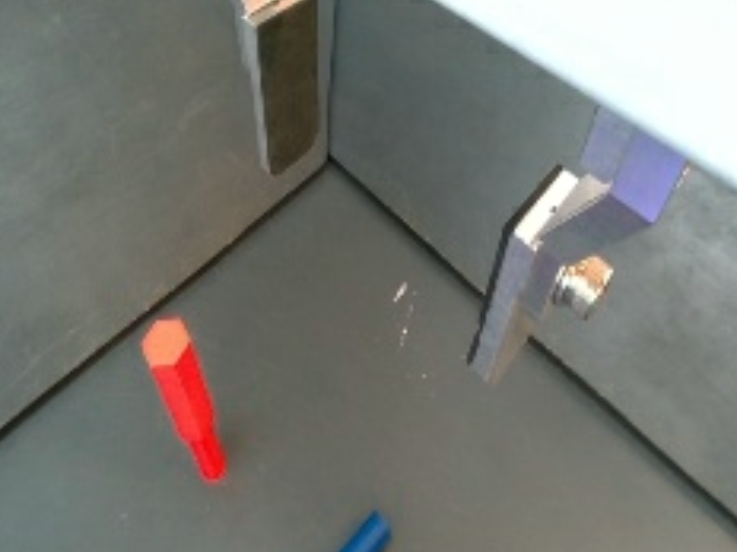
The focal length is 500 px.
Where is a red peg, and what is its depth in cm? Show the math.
Position in the image: (189, 398)
Opposite edges: (168, 408), (206, 393)
Apparent size = sqrt((206 - 168)^2 + (408 - 393)^2) = 41 px
True size: about 1.9 cm
Depth = focal length * true size / apparent size = 500 * 1.9 / 41 = 23.2 cm
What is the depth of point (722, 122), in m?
0.060
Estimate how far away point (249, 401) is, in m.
0.334
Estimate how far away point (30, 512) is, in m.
0.298
